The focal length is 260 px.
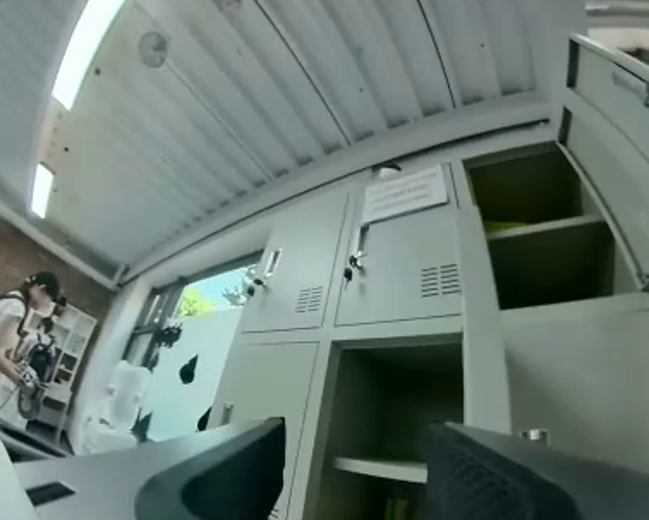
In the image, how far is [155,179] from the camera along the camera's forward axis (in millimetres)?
2322

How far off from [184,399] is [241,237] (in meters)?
1.465

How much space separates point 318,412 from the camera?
40.3 centimetres

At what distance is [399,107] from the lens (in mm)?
1484

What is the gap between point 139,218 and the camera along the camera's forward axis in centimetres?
287.0

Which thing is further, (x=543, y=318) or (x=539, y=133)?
(x=539, y=133)

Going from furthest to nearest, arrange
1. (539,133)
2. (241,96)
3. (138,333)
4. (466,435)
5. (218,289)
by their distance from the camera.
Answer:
(138,333), (218,289), (241,96), (539,133), (466,435)

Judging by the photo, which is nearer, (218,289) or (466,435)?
(466,435)

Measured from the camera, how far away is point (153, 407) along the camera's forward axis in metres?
2.073

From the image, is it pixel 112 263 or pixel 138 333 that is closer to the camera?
pixel 138 333

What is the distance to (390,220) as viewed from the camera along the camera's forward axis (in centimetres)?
59.3

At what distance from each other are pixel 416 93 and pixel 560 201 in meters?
1.179

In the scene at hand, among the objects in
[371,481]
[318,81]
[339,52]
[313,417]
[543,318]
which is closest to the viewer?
[543,318]

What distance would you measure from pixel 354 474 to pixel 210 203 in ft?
8.411

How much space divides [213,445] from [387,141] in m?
1.734

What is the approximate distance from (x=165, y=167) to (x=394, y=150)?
6.497 ft

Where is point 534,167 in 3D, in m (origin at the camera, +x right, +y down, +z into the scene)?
(0.519, -0.251, 0.525)

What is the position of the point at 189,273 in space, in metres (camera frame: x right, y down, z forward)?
(-1.661, 0.141, 3.059)

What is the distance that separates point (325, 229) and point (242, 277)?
72.93 inches

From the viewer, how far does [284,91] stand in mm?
1539

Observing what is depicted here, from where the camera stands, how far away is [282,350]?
21.17 inches

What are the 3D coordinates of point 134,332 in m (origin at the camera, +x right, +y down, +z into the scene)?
(-2.780, 0.965, 3.289)

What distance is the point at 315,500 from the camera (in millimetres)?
329
